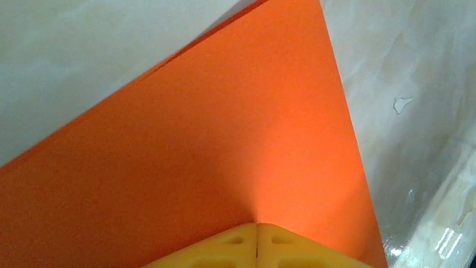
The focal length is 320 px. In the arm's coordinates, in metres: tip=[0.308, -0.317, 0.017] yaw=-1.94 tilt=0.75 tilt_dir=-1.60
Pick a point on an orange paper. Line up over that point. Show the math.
Orange paper: at (231, 135)
Going straight down, the gripper lands at: (254, 238)
Offset right in the image ≈ -0.009 m
Offset up in the image ≈ 0.033 m
Image right, in the arm's axes = (cos(yaw), sin(yaw)) = (cos(-1.94), sin(-1.94)) = (-0.361, -0.933)
Image up, in the arm's axes = (-sin(yaw), cos(yaw)) = (0.933, -0.361)
Move = offset right × image right + offset up × image up = -0.009 × (-0.361, -0.933) + 0.033 × (0.933, -0.361) = (0.034, -0.004) m
New position = tip + move = (0.308, -0.317) + (0.034, -0.004) = (0.342, -0.321) m
Distance to move = √(0.034² + (-0.004)²) = 0.034 m
Lined up before the move (within 0.02 m)? 0.034 ≥ 0.02, so no
